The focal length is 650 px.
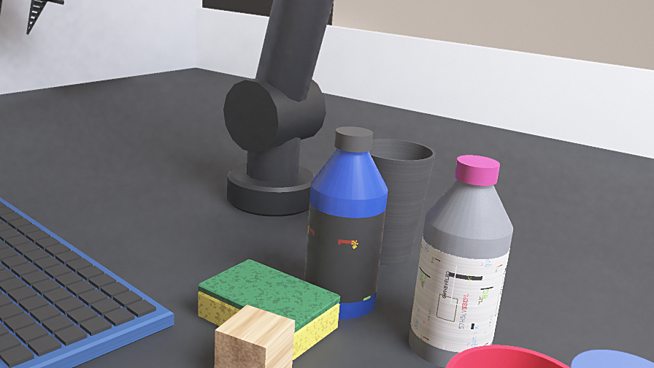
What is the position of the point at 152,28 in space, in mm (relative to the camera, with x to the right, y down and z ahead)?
(-392, -351, 1457)

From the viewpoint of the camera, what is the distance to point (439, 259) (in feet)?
1.512

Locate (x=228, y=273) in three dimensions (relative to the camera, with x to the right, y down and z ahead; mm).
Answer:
(-81, 74, 532)

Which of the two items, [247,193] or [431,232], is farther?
[247,193]

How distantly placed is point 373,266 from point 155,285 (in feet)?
0.632

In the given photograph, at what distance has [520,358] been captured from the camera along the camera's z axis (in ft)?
1.088

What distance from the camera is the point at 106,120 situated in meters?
1.072

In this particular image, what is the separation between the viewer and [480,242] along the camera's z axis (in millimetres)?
446

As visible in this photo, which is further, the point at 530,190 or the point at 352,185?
the point at 530,190

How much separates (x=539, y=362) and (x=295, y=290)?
0.748 ft

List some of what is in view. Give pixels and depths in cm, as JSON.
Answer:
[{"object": "bottle", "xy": [347, 223], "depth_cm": 50.7}, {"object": "sponge", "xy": [271, 298], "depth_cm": 49.9}]

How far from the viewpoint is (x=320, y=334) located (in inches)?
19.58

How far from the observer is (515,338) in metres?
0.527

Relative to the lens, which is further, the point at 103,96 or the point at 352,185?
the point at 103,96

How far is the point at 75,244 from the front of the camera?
0.628 m

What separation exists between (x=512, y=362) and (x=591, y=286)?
0.335 m

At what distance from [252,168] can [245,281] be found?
24.2 cm

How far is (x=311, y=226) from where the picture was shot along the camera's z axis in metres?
0.528
